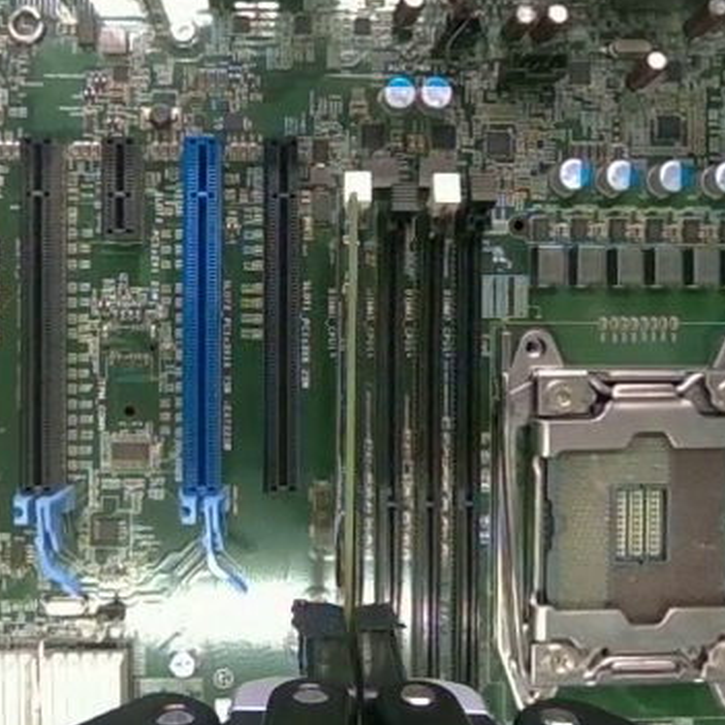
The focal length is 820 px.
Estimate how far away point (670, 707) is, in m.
0.222
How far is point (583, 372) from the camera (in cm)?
21.7
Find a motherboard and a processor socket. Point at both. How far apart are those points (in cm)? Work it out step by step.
Motherboard: pixel (364, 288), depth ~ 21.7 cm
Processor socket: pixel (641, 515), depth ~ 21.8 cm
Difference across the image ~ 9.7 cm
Depth difference = 21.8 - 21.7 = 0.1 cm
Distance = sqrt(difference across the image**2 + depth difference**2) = sqrt(9.7**2 + 0.1**2) = 9.7 cm
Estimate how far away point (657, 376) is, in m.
0.217
